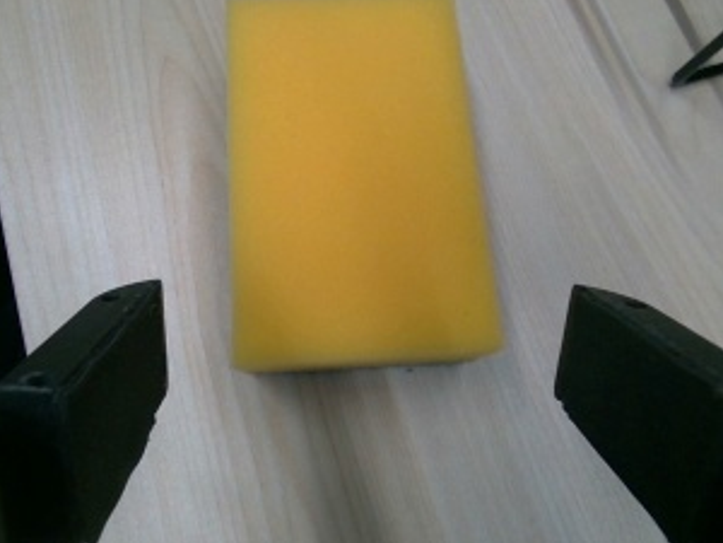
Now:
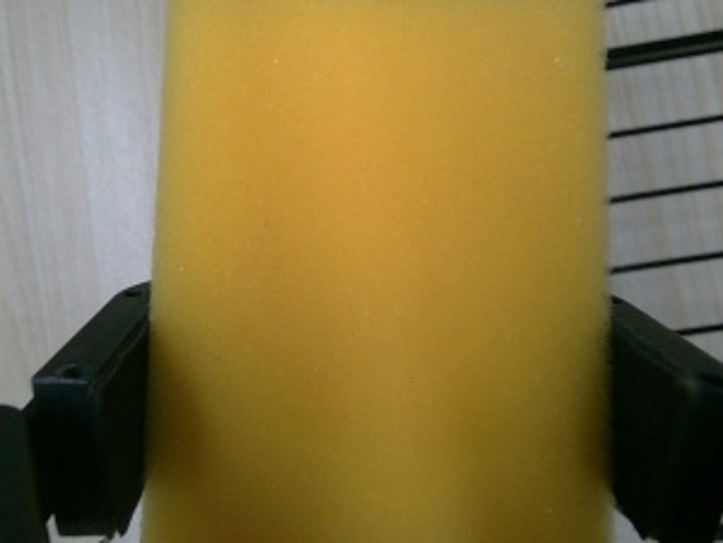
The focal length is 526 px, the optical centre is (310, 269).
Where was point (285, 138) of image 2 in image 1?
out of view
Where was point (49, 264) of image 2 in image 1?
[220, 34]
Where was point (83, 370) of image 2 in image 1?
on the gripper
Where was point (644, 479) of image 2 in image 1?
on the gripper
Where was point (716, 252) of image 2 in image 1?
out of view
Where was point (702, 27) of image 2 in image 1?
out of view
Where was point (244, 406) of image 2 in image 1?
out of view
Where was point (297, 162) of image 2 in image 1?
out of view
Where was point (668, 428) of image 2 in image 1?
on the gripper
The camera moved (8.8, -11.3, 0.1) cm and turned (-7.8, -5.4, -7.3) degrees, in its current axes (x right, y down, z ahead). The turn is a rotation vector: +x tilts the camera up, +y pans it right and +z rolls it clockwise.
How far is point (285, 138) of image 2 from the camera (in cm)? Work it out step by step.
Same point in image 1: out of view, so can't triangulate
Depth by eye: about 6.6 cm
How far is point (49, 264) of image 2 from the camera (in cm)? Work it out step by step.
Same point in image 1: (220, 34)
Lens distortion: small
With the camera's turn undone = (220, 34) rotated by (7.8, 5.4, 7.3) degrees = (303, -62)
Parallax in y = -62 - 264 = -326 px
Pixels from centre = -62 - 269 = -331 px
Depth = (focal length * move down - pixels from centre * move ahead) / parallax = (526 * (-11.3) - (-331) * 0.1) / (-326) = (-5943.8 - (-33.1)) / (-326) = -5910.7 / (-326) = 18.1 cm
